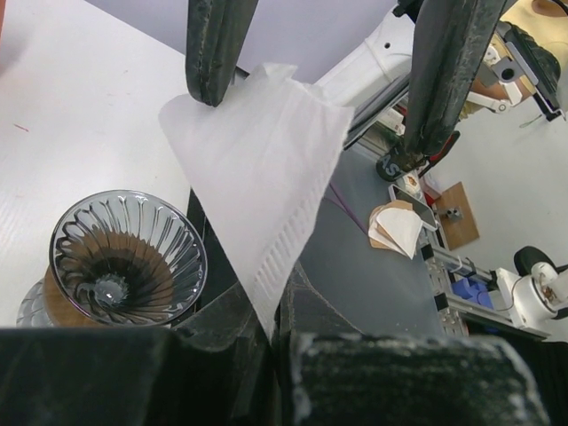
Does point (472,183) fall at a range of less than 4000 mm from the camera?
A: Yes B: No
A
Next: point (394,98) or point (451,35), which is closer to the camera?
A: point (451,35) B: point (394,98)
A
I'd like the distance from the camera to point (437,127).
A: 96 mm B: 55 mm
A
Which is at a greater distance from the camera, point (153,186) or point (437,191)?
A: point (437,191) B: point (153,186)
A
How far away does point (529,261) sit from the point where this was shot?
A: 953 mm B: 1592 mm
B
